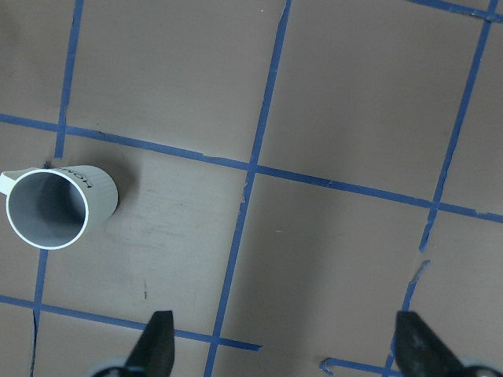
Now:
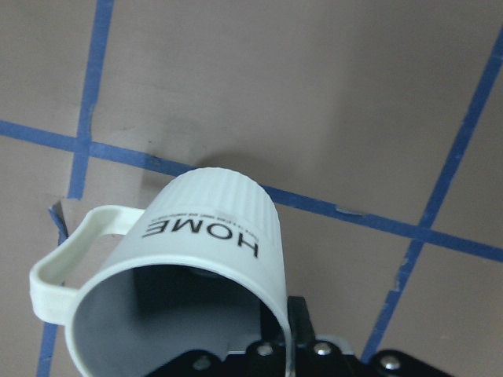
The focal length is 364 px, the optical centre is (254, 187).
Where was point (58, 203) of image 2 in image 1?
[49, 160]
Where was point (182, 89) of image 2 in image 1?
[114, 94]
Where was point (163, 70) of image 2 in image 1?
[103, 85]
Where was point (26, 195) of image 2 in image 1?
[30, 158]
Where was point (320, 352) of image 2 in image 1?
on the gripper
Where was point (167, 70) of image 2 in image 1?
[105, 84]
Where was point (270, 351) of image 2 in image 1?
on the gripper
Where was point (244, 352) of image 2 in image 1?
on the gripper
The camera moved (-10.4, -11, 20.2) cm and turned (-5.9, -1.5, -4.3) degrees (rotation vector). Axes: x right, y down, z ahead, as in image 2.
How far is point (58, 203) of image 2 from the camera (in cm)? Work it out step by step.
Match in image 1: (49, 160)
Lens distortion: small
Without the rotation = (49, 160) rotated by (5.9, 1.5, 4.3) degrees = (62, 108)
Disparity in y = 108 - 203 = -95 px
Pixels from centre = 108 - 187 = -79 px
Depth = (focal length * move down - pixels from centre * move ahead) / disparity = (364 * (-11) - (-79) * 20.2) / (-95) = (-4004 - (-1595.8)) / (-95) = -2408.2 / (-95) = 25.3 cm
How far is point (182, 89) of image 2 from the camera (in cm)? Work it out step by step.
Match in image 1: (114, 94)
Lens distortion: small
Without the rotation = (114, 94) rotated by (5.9, 1.5, 4.3) degrees = (129, 44)
Disparity in x = 129 - 182 = -53 px
Pixels from centre = 129 - 254 = -125 px
Depth = (focal length * move right - pixels from centre * move ahead) / disparity = (364 * (-10.4) - (-125) * 20.2) / (-53) = (-3785.6 - (-2525)) / (-53) = -1260.6 / (-53) = 23.8 cm
